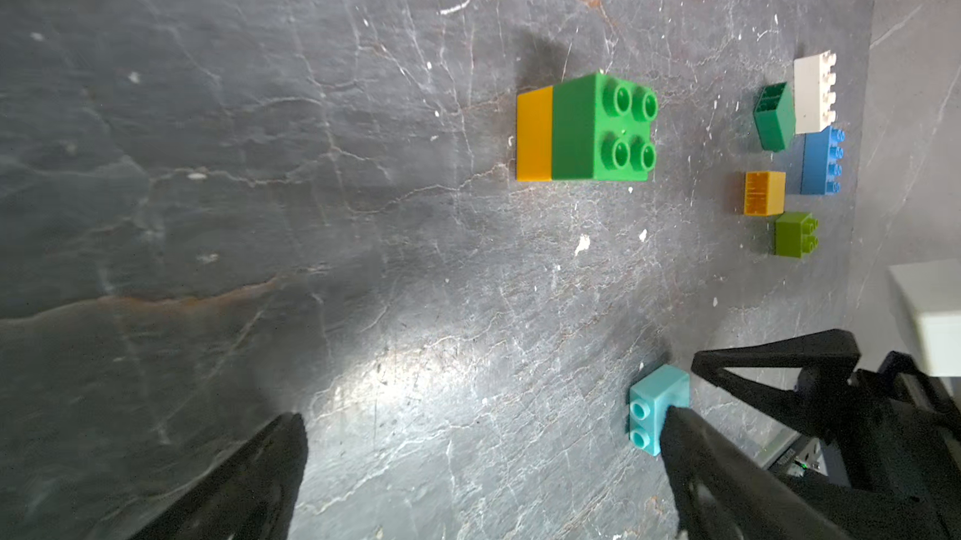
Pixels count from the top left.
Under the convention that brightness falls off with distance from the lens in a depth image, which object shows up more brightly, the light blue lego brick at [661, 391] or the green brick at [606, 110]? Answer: the green brick
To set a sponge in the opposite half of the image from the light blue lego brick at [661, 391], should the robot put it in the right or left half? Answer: left
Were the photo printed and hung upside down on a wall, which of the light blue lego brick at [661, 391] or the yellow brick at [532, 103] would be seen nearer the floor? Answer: the yellow brick
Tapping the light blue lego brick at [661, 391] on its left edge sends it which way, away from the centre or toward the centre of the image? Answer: away from the centre
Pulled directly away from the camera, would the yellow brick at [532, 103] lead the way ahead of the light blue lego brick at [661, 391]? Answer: no
